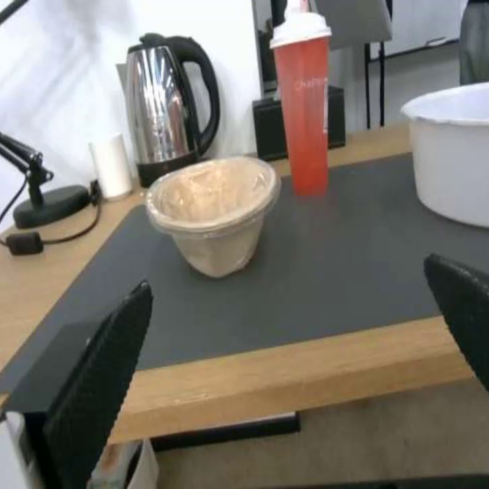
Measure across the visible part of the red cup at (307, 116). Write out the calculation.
True size ≈ 6.5 cm
Edge pixels: (282, 116), (327, 116)
Apparent size = 327 − 282 = 45 px
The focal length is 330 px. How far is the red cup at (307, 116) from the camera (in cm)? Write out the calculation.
Depth = focal length × true size ÷ apparent size = 330 × 6.5 ÷ 45 = 47.7 cm
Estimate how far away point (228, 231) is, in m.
0.31
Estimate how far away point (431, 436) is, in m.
1.10
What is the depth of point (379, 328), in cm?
26.3
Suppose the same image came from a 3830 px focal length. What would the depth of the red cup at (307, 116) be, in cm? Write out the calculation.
Depth = focal length × true size ÷ apparent size = 3830 × 6.5 ÷ 45 = 553.2 cm
